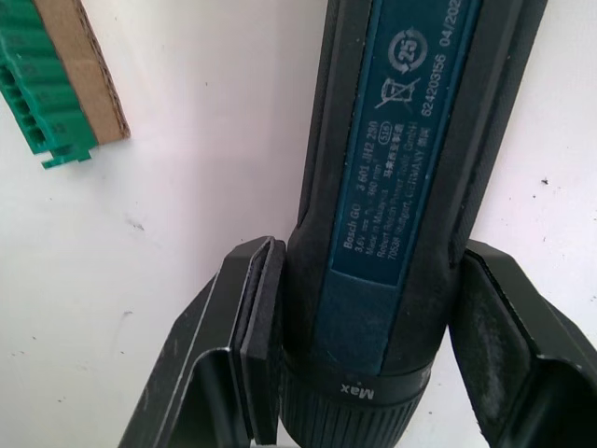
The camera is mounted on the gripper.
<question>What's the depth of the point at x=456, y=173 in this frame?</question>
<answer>The point at x=456, y=173 sits about 2.5 inches away.</answer>
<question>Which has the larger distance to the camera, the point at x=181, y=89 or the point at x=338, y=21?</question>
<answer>The point at x=181, y=89 is further.</answer>
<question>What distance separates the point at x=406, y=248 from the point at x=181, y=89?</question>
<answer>Estimated: 2.8 inches.</answer>
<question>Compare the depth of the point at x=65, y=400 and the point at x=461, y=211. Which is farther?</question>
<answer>I'd go with the point at x=65, y=400.</answer>
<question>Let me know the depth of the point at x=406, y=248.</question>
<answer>Somewhere near 2.7 inches.</answer>
